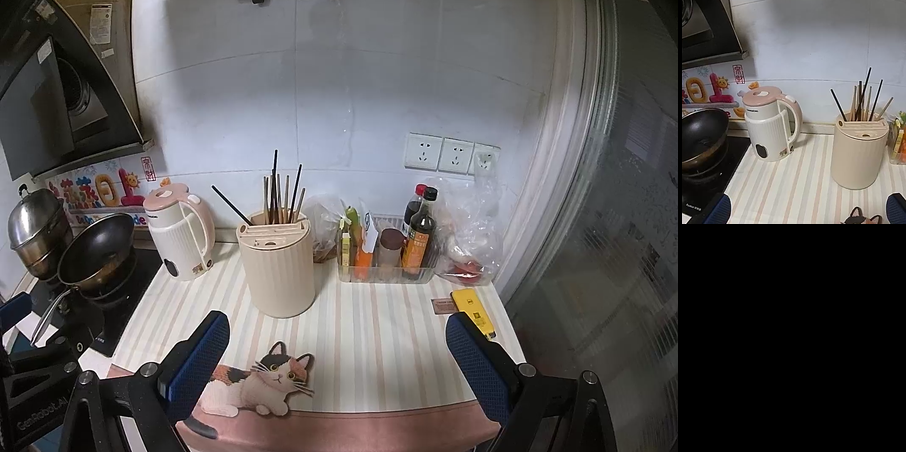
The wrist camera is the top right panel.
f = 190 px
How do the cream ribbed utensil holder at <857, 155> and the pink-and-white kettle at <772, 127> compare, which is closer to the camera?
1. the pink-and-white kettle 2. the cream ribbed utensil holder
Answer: 2
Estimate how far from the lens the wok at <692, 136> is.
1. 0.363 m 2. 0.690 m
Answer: 2
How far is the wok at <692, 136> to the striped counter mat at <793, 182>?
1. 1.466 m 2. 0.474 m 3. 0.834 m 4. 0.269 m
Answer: 2
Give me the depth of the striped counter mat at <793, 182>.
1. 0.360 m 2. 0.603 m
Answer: 2
